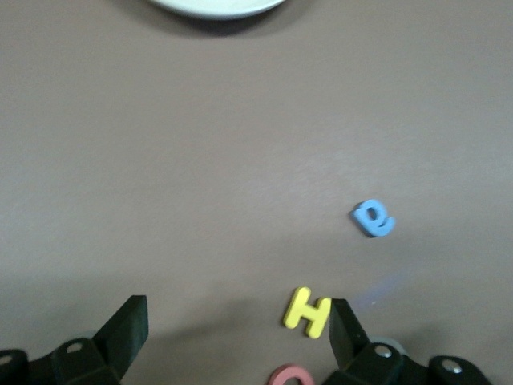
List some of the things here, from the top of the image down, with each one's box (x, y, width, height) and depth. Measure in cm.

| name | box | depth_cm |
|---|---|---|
| blue letter | [353, 199, 42, 38] | 26.4 |
| yellow letter H | [284, 286, 47, 53] | 23.8 |

